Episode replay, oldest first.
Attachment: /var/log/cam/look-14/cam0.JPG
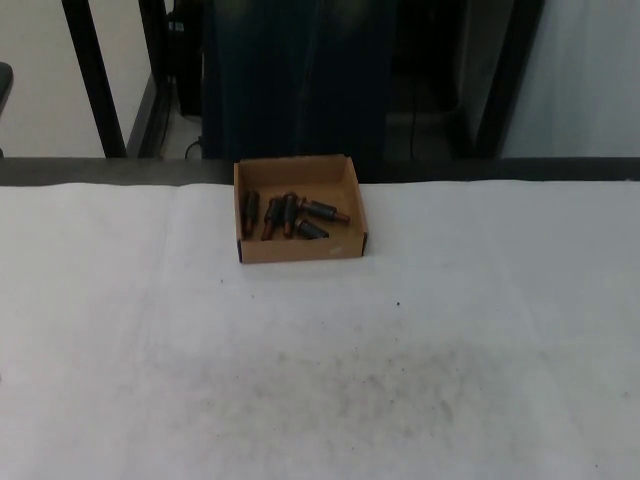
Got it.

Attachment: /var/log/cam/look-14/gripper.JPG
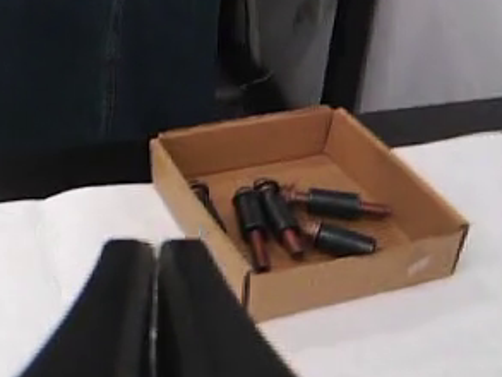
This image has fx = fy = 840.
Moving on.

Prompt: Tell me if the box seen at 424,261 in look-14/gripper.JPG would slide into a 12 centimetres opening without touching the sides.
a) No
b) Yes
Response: a) No

